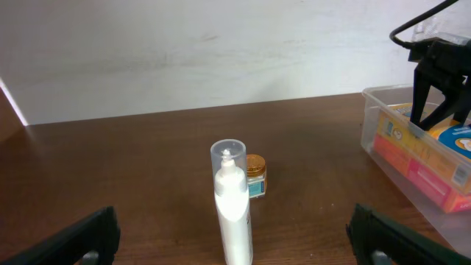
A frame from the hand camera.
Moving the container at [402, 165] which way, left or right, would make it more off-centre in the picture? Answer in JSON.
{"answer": "right"}

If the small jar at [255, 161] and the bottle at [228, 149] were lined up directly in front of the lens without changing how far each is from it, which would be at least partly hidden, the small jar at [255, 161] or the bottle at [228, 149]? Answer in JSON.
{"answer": "the small jar"}

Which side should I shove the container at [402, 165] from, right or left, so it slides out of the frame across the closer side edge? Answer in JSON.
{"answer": "left"}

